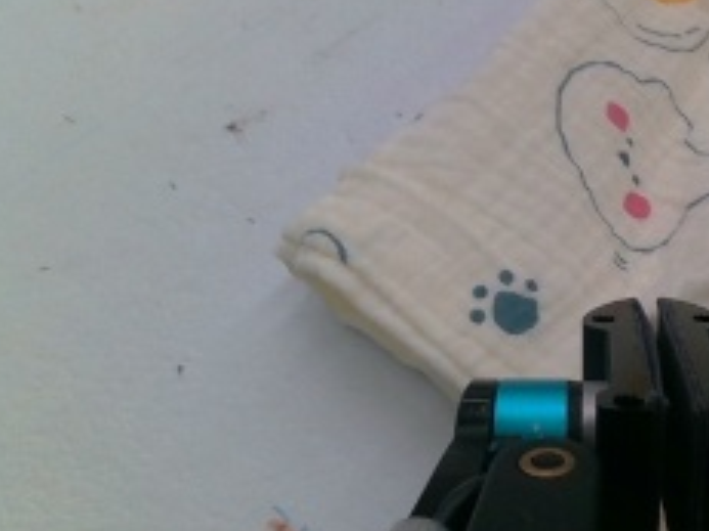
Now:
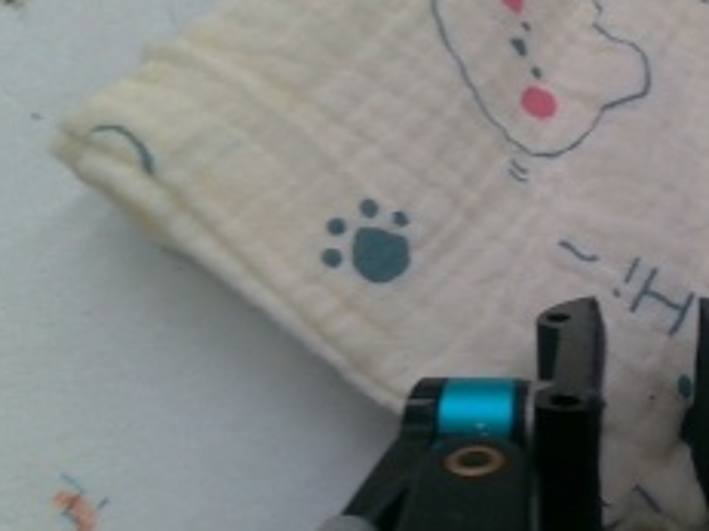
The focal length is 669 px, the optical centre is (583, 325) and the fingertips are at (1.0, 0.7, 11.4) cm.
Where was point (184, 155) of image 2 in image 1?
[368, 246]
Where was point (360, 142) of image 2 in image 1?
[500, 227]
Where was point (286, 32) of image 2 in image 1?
[444, 148]
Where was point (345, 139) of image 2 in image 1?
[488, 225]
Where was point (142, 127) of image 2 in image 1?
[338, 228]
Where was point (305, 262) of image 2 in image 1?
[457, 320]
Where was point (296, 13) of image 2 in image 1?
[452, 134]
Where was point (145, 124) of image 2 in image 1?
[340, 225]
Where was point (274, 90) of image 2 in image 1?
[434, 192]
